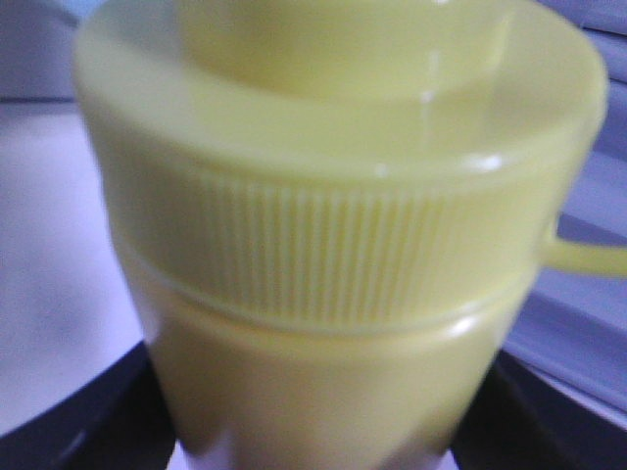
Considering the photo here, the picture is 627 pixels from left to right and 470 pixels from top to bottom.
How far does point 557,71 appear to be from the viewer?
0.129 metres

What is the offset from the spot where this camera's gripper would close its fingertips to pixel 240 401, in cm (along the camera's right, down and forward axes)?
(-1.2, -0.9, -5.4)

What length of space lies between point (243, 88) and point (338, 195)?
0.022 metres

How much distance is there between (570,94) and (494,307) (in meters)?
0.112

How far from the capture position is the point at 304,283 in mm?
54

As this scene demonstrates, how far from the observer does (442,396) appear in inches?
2.63

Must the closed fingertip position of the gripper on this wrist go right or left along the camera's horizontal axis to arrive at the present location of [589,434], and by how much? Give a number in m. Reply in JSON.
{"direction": "right", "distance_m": 0.031}

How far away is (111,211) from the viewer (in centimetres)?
6.2

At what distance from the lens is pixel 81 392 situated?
6.7 centimetres

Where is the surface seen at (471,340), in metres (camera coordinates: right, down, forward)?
(0.021, 0.015, 0.065)

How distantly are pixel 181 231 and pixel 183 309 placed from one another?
1.2 centimetres

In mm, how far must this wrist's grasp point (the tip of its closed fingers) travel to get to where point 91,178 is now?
106

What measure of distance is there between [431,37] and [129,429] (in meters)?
0.066

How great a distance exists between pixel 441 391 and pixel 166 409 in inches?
1.69

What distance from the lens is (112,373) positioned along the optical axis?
0.071 meters

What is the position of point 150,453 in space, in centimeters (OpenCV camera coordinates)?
(-2.1, 3.0, 6.4)

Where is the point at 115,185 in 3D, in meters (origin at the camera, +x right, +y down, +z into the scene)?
(-0.023, -0.005, 0.058)

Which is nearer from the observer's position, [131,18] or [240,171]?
[240,171]

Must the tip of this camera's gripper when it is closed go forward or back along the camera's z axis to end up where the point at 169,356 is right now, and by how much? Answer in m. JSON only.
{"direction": "back", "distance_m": 0.047}

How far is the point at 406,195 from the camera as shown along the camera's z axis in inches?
2.00

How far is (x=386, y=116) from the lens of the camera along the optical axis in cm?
6.1

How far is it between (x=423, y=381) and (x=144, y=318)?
1.54 inches

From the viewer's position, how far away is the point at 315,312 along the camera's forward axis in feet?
0.182
